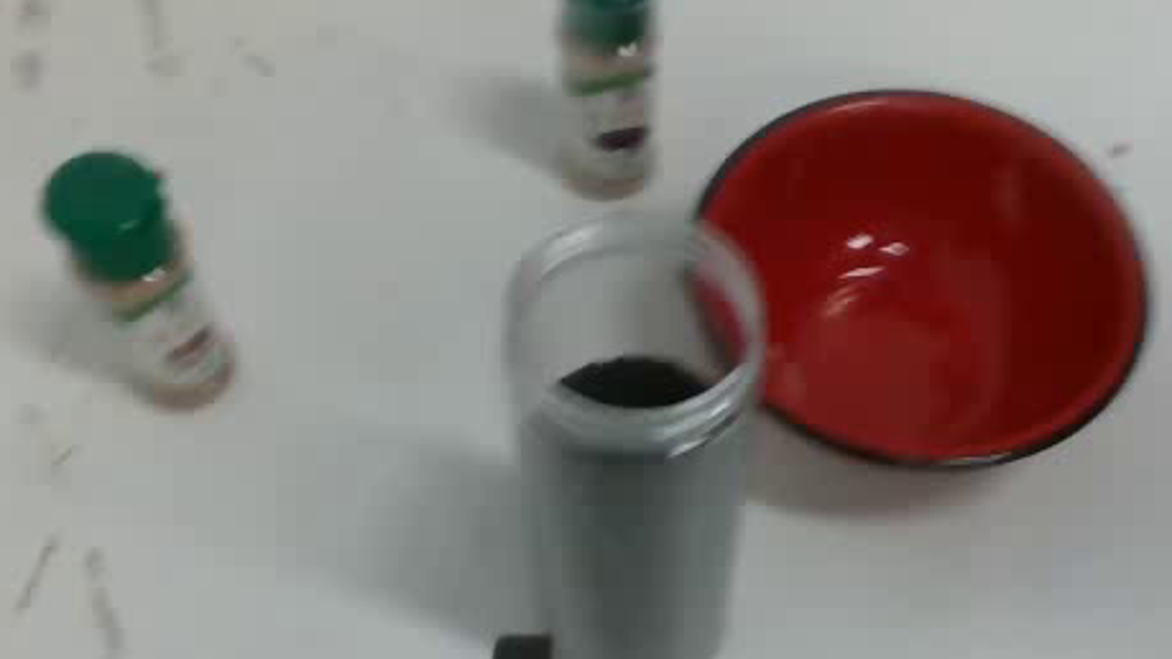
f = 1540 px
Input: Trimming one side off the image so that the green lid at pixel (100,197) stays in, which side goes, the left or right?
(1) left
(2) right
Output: (2) right
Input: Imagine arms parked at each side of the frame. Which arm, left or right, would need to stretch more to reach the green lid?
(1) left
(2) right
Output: (2) right
